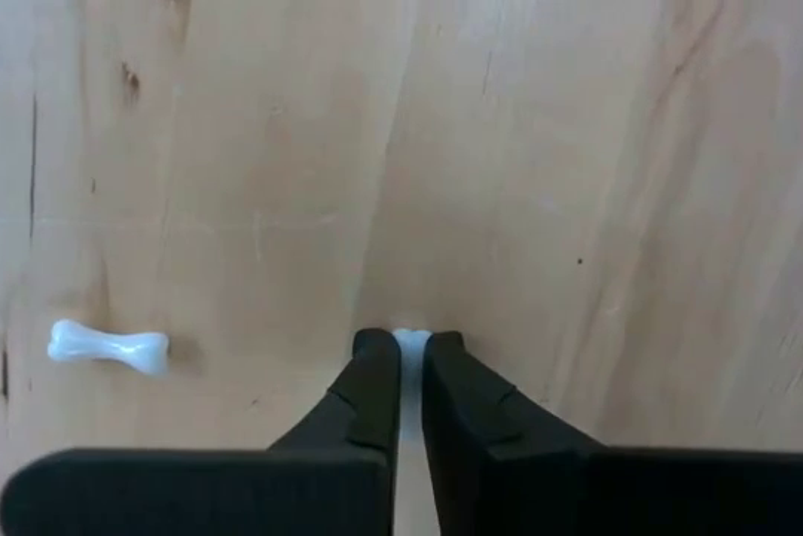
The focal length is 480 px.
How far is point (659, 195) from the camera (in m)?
0.082
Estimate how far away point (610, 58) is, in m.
0.076
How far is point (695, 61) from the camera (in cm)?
7.6
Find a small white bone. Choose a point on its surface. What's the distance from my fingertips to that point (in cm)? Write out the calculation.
Where the fingertips would meet: pixel (410, 356), depth ≈ 11.0 cm
Small white bone: pixel (81, 343), depth ≈ 8.7 cm
Forward = object depth − fingertip depth = 8.7 − 11.0 = -2.3 cm
Right of the fingertips ≈ -6.2 cm
Down from the fingertips ≈ -0.6 cm
Total distance = √(forward² + right² + down²) = √((-2.3)² + (-6.2)² + (-0.6)²) = 6.6 cm
